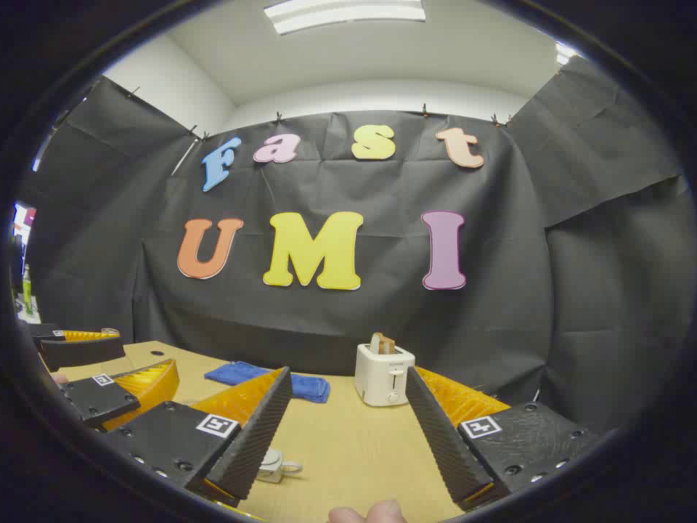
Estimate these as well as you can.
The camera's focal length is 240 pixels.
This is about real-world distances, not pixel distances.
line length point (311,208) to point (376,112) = 80 cm
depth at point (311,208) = 86 cm
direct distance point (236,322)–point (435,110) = 171 cm
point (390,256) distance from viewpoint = 77 cm
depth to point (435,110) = 111 cm
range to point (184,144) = 104 cm
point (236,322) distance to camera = 76 cm
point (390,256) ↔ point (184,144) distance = 151 cm
